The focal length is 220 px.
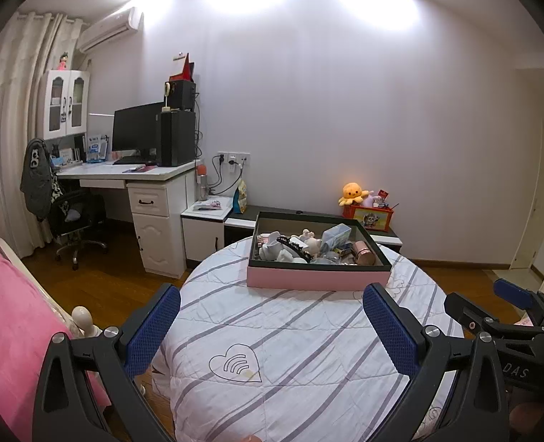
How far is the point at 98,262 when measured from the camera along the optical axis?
4.527ft

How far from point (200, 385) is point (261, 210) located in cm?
143.2

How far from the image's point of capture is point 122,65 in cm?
131.0

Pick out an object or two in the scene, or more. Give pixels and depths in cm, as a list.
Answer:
- long black hair clip (295, 245): 45.3 cm
- black monitor (139, 132): 139.2 cm
- red printed box (373, 218): 140.5 cm
- orange plush octopus (352, 193): 140.7 cm

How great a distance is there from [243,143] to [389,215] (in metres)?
1.149

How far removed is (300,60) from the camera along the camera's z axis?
124.9 centimetres

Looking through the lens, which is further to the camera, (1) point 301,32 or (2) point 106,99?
(2) point 106,99

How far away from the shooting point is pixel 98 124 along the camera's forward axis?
1560 mm

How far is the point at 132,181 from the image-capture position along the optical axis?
113.5 centimetres

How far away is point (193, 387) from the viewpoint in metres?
0.202

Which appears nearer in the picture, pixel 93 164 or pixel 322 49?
pixel 322 49

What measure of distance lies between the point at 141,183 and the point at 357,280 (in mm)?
1245

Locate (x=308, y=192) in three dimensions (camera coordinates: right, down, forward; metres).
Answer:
(0.269, -0.211, 1.613)

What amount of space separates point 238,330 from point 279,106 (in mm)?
1466

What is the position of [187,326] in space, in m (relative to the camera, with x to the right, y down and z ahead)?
(-0.127, 0.159, 0.289)

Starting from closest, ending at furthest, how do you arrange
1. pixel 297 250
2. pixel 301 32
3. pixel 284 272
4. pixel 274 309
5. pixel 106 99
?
1. pixel 274 309
2. pixel 284 272
3. pixel 297 250
4. pixel 301 32
5. pixel 106 99

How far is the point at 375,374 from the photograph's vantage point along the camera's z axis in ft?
0.735

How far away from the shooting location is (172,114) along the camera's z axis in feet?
3.815
